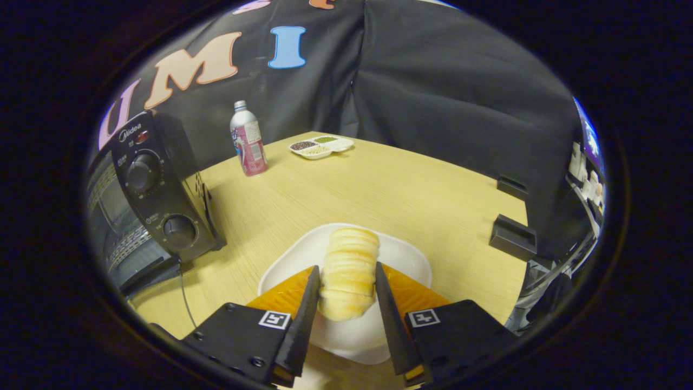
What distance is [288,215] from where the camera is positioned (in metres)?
0.23

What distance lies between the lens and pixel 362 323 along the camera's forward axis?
107 mm

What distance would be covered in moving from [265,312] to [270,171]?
0.35 m

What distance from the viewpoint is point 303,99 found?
57.9cm

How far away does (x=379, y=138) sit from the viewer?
2.598ft

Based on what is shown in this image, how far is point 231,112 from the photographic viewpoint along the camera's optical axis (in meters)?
0.42

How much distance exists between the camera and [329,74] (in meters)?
0.58

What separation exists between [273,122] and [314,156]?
35.9 centimetres

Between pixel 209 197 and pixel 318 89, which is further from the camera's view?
pixel 318 89

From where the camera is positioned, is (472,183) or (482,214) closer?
(482,214)

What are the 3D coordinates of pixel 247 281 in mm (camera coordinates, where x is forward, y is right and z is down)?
(144, -106, 94)

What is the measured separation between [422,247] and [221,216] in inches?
11.43

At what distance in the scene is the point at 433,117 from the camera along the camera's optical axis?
1.887ft

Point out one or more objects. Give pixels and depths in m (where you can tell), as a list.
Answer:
- white plate (403,254): 0.160 m
- pale ridged bread roll (348,260): 0.139 m
- small white divided dish (321,150): 0.403 m
- black toaster oven (157,189)

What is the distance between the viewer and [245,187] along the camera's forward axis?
305mm

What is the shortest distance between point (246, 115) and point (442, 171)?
1.411ft

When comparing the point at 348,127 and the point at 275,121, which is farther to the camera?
the point at 348,127

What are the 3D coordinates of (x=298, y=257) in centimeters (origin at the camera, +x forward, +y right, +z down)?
(16.5, -5.2, 6.4)
